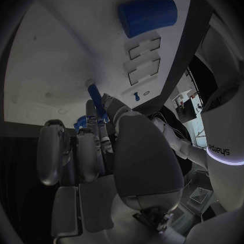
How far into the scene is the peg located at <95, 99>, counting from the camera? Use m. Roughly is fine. Maybe 0.13 m.
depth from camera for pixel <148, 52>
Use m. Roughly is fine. I'd say 0.11 m.
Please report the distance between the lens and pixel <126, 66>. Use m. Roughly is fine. It's about 0.13 m away.
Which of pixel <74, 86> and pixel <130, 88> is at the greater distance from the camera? Pixel <130, 88> is farther.
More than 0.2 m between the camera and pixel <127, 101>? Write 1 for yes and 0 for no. 1
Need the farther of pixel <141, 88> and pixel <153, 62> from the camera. Pixel <141, 88> is more distant.
